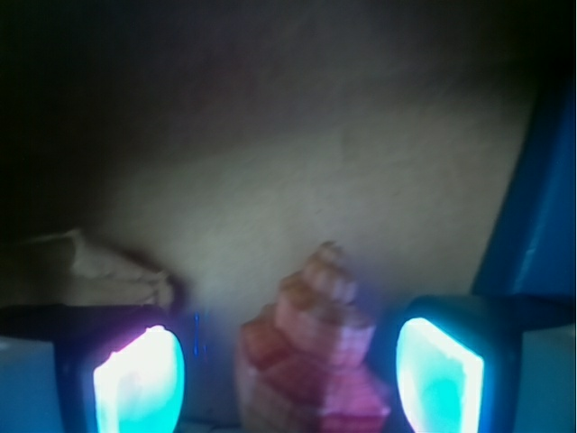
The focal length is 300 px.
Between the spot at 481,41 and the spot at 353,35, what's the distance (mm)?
41 millimetres
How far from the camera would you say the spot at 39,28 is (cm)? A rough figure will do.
9 centimetres
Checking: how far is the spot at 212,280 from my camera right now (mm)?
87 millimetres
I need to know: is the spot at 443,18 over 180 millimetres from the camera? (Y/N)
N
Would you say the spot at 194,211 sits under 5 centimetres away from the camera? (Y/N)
N
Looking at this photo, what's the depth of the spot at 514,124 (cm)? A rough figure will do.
8 centimetres
